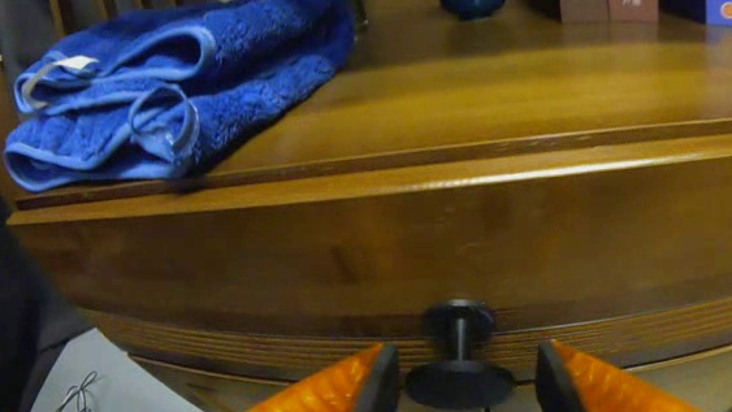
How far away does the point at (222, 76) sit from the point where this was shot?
Roughly 16.7 centimeters.
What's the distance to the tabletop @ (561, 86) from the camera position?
Roughly 14.9 centimeters.
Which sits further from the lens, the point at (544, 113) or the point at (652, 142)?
The point at (544, 113).
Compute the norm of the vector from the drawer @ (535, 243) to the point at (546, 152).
Roughly 3.2 centimeters.
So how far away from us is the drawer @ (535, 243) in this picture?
Roughly 12.0 centimeters.
